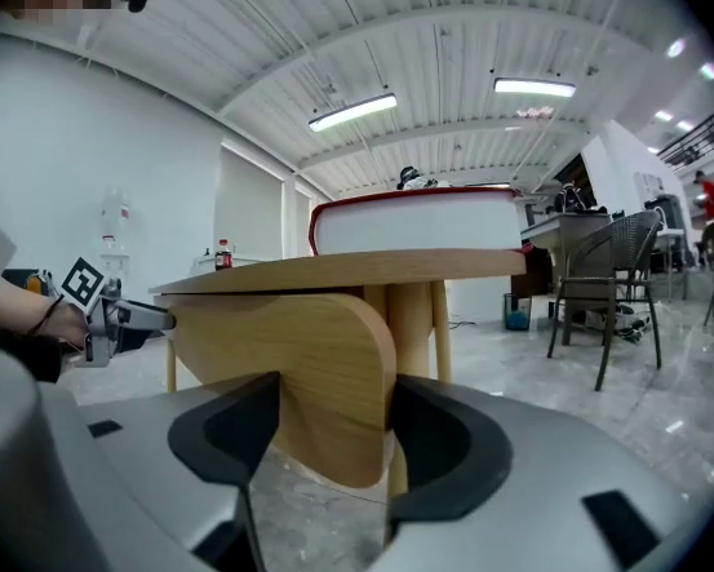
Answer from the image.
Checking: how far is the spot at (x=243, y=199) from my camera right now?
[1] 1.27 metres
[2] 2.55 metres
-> [2] 2.55 metres
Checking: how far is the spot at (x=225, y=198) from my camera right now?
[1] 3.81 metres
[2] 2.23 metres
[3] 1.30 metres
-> [2] 2.23 metres
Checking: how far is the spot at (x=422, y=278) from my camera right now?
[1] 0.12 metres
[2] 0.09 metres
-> [2] 0.09 metres
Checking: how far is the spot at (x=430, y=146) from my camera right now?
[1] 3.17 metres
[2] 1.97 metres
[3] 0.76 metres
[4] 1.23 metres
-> [1] 3.17 metres
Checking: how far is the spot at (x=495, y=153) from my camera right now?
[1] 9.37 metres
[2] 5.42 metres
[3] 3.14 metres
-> [3] 3.14 metres
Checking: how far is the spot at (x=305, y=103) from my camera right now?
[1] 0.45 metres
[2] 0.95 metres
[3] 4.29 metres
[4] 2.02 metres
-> [4] 2.02 metres
